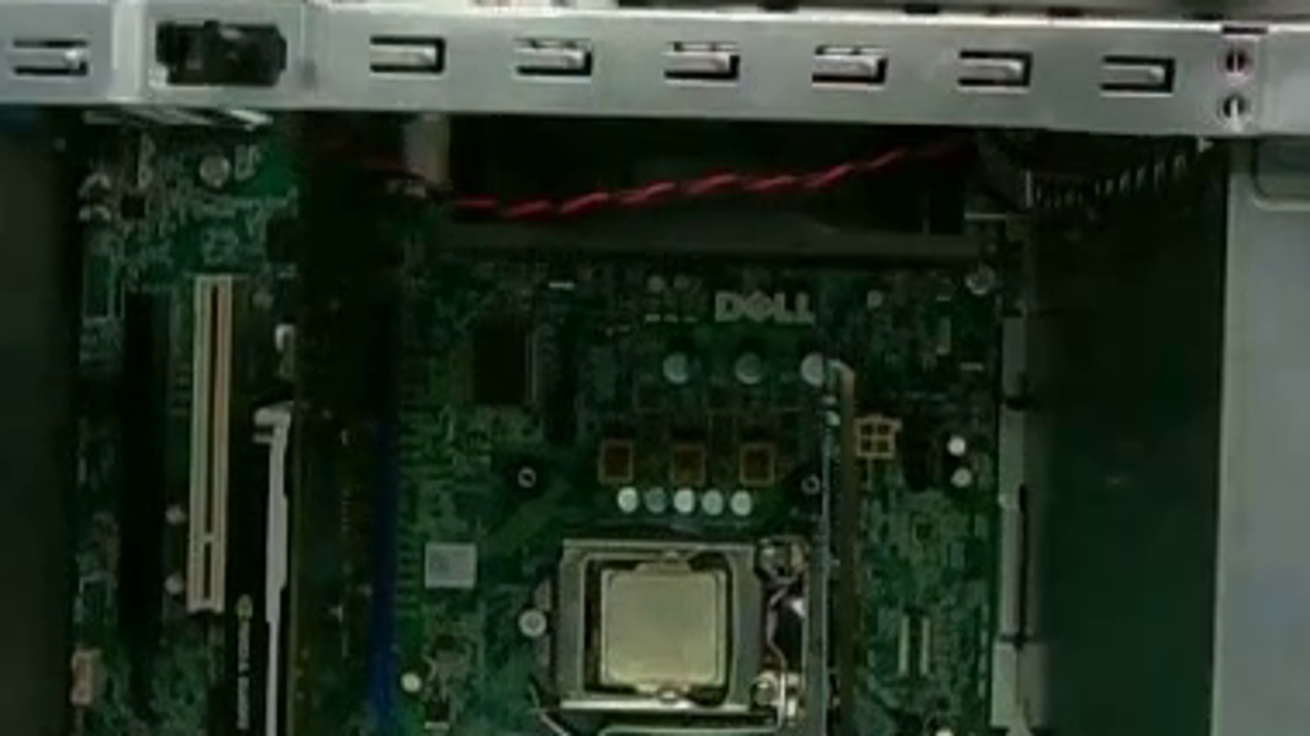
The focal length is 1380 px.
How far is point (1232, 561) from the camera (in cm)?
22.3
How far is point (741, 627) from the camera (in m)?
0.36
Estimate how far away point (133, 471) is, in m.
0.35
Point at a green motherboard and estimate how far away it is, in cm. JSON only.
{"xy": [461, 513], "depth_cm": 36.1}
